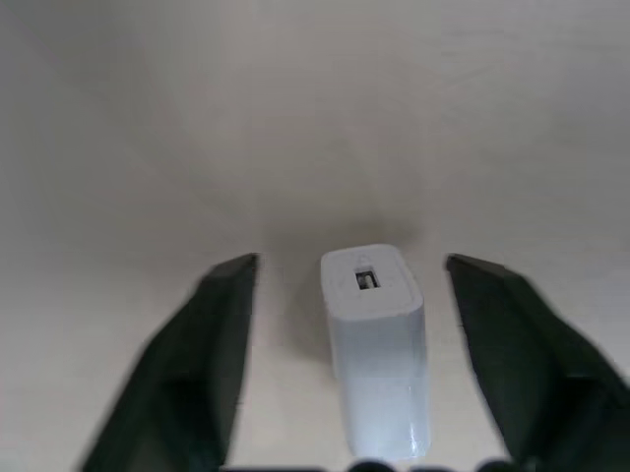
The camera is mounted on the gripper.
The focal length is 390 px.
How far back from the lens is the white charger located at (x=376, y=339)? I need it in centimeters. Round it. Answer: Estimated at 8cm.
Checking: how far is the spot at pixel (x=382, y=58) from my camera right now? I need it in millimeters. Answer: 98mm from the camera.
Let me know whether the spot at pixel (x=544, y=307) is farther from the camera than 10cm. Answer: Nope
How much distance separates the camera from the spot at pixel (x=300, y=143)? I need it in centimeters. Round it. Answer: It's 11cm away.
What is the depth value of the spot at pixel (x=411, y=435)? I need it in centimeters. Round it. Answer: About 10cm.
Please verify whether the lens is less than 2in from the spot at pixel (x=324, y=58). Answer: Nope
